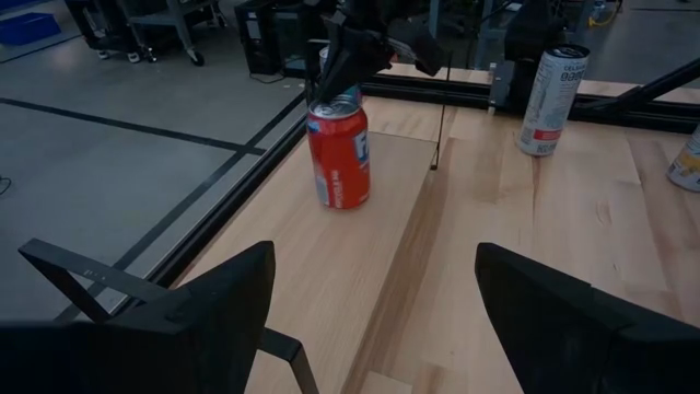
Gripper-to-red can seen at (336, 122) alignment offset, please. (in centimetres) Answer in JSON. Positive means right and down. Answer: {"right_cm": -2.7, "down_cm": -0.8}
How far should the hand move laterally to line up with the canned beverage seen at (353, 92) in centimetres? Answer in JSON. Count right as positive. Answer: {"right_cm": -1.0}
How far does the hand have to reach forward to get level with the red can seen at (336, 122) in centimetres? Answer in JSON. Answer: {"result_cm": 26.8}
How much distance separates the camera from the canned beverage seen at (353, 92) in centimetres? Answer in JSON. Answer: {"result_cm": 38.8}
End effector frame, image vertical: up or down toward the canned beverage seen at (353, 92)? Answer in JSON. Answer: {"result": "up"}
